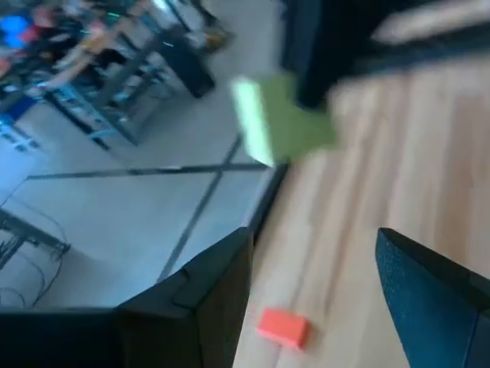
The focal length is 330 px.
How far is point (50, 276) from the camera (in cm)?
249.1
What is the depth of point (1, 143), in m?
4.14
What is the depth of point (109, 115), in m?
3.36
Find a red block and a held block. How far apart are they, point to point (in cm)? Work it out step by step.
Red block: at (283, 327), depth ≈ 37.6 cm
Held block: at (280, 121), depth ≈ 12.8 cm
Difference across the image ≈ 18.5 cm
Depth difference = 37.6 - 12.8 = 24.8 cm
Straight-line distance = √(difference across the image² + depth difference²) = √(18.5² + 24.8²) = 30.9 cm
